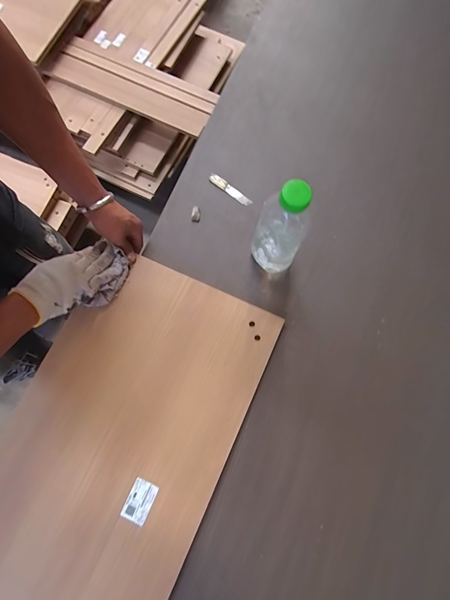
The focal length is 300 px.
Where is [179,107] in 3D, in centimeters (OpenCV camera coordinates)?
(-15.5, -65.7, 102.0)

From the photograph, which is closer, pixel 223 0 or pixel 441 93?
pixel 441 93

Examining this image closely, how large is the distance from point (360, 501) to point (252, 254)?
529 mm

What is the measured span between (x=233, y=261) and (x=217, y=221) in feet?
0.282

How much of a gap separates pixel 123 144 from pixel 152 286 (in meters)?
0.789

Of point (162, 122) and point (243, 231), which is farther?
point (162, 122)

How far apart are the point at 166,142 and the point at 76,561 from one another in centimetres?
118.8

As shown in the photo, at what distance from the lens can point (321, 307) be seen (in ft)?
1.931

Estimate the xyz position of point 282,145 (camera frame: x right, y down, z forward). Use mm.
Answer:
(121, -325, 629)

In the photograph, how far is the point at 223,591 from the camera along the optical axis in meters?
0.497

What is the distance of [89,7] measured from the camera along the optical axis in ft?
3.609

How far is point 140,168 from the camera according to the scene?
1.116m

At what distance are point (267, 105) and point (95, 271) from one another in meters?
0.509

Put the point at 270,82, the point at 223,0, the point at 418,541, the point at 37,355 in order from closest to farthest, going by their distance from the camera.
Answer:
the point at 418,541, the point at 270,82, the point at 37,355, the point at 223,0

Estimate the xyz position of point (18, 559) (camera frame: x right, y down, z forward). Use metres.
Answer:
(-0.328, 0.411, 0.474)

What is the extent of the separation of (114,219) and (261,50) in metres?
0.540

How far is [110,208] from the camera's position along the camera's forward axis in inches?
19.92

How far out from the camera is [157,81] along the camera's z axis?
1038mm

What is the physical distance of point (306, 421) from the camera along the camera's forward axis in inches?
21.09

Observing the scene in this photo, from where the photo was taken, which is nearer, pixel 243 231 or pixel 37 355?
pixel 243 231

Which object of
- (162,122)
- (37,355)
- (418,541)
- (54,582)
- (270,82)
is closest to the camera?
(54,582)

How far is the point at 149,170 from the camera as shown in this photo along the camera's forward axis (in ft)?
3.682

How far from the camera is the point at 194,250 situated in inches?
24.08
